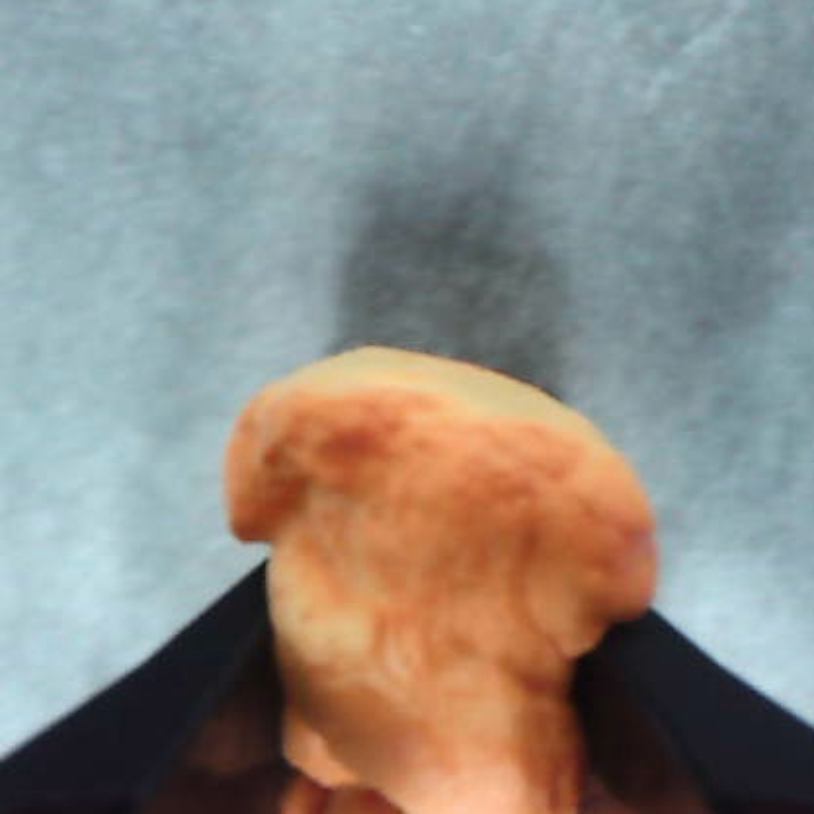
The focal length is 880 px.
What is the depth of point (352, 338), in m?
0.13
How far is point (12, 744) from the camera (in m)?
0.15
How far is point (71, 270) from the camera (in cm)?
13.0
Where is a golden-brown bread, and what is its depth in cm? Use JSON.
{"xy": [438, 549], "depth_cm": 8.5}
